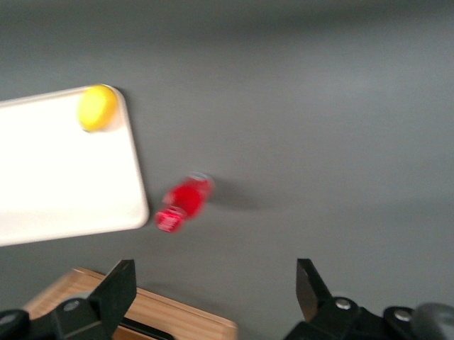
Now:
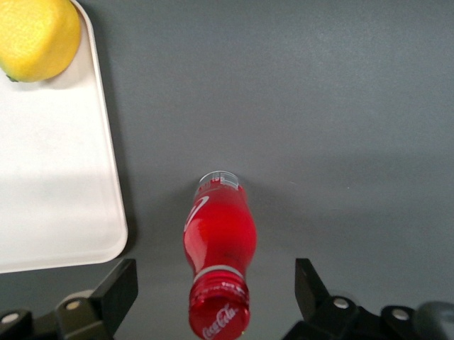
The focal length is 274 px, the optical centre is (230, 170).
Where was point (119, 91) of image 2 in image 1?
[138, 131]
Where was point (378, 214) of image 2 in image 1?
[299, 192]
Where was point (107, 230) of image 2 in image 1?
[137, 209]
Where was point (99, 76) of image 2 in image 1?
[129, 125]
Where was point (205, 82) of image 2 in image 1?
[184, 122]
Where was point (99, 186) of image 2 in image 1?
[131, 184]
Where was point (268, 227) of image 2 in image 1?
[229, 203]
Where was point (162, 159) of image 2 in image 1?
[164, 166]
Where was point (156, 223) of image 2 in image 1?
[164, 204]
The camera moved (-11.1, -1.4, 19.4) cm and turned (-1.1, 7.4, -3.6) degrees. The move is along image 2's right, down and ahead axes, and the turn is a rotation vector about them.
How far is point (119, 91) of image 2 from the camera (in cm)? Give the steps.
In image 1: (138, 131)
Lens distortion: small
Corrected for the turn = (138, 131) rotated by (1.1, -7.4, 3.6) degrees = (99, 116)
Shift in y = 116 - 91 = 25 px
Pixels from centre = 116 - 170 = -54 px
Depth = (focal length * move down - pixels from centre * move ahead) / shift = (274 * (-1.4) - (-54) * 19.4) / 25 = (-383.6 - (-1047.6)) / 25 = 664 / 25 = 26.6 cm
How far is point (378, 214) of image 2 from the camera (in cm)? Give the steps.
In image 1: (299, 192)
Lens distortion: small
Corrected for the turn = (299, 192) rotated by (1.1, -7.4, 3.6) degrees = (261, 189)
Shift in x = 261 - 378 = -117 px
Pixels from centre = 261 - 230 = 31 px
Depth = (focal length * move right - pixels from centre * move ahead) / shift = (274 * (-11.1) - 31 * 19.4) / (-117) = (-3041.4 - 601.4) / (-117) = -3642.8 / (-117) = 31.1 cm
